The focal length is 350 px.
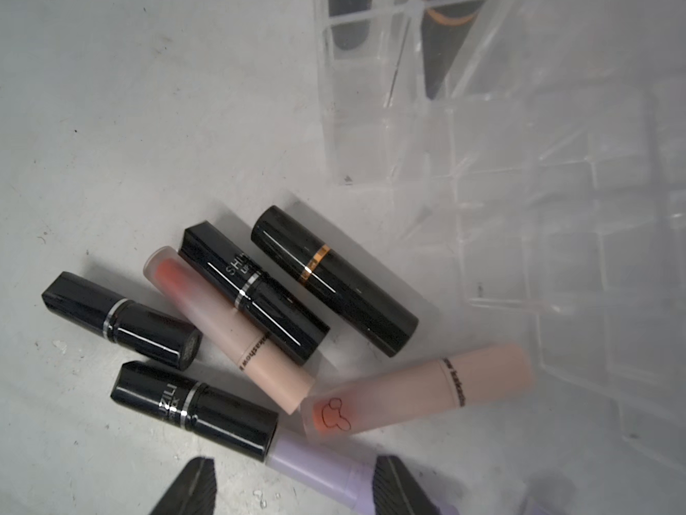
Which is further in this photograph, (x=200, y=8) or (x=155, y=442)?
(x=200, y=8)

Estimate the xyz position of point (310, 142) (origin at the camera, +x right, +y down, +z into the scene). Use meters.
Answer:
(-0.017, -0.052, 0.171)

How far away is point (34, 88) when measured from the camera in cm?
17.6

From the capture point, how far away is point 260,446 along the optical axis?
0.138 metres

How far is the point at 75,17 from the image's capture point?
0.180 meters

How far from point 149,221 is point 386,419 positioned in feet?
0.471

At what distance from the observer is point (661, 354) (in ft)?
0.524

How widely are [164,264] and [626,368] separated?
7.92 inches

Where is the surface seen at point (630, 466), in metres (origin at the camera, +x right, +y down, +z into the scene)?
(0.115, 0.080, 0.155)

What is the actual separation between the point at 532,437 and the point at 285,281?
0.405 ft

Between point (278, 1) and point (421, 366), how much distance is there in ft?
0.586

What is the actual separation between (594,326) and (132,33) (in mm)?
260

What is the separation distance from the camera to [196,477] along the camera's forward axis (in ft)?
0.245

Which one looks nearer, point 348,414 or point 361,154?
point 348,414

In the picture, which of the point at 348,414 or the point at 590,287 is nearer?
the point at 348,414

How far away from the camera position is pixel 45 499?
15.2cm

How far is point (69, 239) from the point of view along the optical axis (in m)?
0.166

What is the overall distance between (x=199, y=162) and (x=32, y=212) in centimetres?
9.8

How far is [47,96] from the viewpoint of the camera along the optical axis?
0.175 m

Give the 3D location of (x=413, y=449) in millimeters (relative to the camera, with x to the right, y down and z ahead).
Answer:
(30, 80, 156)

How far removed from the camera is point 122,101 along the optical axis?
0.571ft
